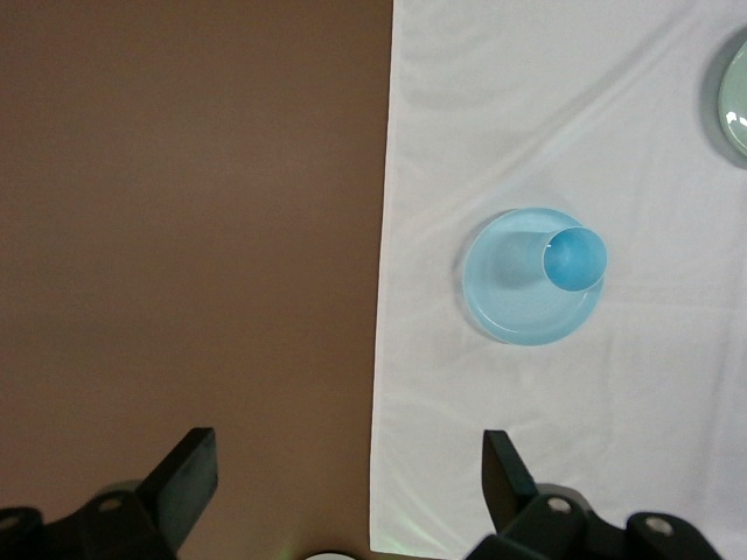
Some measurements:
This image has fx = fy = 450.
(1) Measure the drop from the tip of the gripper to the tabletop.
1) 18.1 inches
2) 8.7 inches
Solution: 1)
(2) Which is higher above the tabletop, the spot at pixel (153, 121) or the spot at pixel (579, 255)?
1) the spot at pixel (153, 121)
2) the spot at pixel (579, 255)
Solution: 2)
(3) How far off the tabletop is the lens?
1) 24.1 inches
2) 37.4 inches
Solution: 1)
